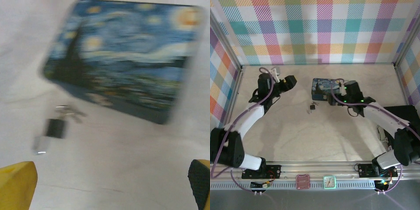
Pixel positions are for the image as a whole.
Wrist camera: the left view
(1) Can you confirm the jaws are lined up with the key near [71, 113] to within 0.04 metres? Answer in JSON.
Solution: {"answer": false}
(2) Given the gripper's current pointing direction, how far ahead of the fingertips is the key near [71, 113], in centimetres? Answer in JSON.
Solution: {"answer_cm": 17}
